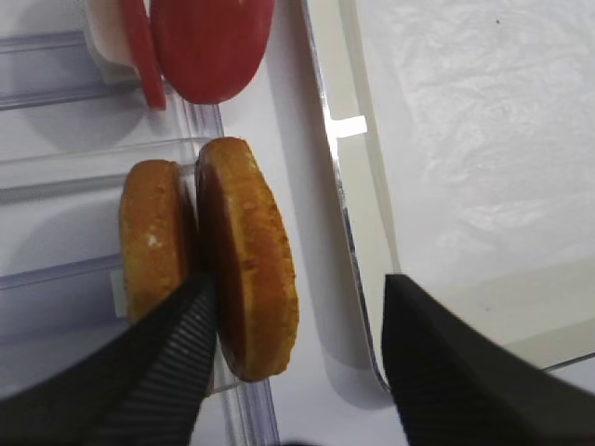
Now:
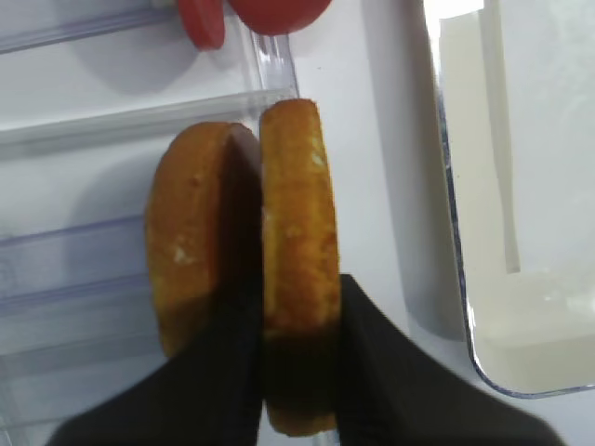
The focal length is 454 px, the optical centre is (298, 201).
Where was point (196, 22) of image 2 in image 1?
[152, 85]
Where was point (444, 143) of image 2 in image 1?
[340, 189]
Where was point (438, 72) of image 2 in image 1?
[330, 139]
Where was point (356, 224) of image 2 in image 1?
hidden
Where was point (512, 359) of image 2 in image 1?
hidden
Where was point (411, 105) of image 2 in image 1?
[312, 164]
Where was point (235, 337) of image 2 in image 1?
on the gripper
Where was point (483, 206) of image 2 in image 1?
[373, 243]
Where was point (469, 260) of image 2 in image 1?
[367, 288]
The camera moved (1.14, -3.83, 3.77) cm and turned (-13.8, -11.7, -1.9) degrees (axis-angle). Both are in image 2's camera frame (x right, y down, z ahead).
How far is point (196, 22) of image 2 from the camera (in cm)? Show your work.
Same point in image 1: (152, 85)
Lens distortion: small
Without the rotation = (152, 85) rotated by (13.8, 11.7, 1.9) degrees = (247, -37)
Parallax in y = -37 - 22 = -59 px
Pixels from centre = -37 - 201 = -238 px
Depth = (focal length · move down - pixels from centre · move ahead) / parallax = (454 · (-3.83) - (-238) · 3.77) / (-59) = (-1738.82 - (-897.26)) / (-59) = -841.56 / (-59) = 14.3 cm
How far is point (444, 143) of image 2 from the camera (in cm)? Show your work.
Same point in image 1: (340, 189)
Lens distortion: small
Without the rotation = (340, 189) rotated by (13.8, 11.7, 1.9) degrees = (443, 77)
Parallax in y = 77 - 143 = -66 px
Pixels from centre = 77 - 201 = -124 px
Depth = (focal length · move down - pixels from centre · move ahead) / parallax = (454 · (-3.83) - (-124) · 3.77) / (-66) = (-1738.82 - (-467.48)) / (-66) = -1271.34 / (-66) = 19.3 cm
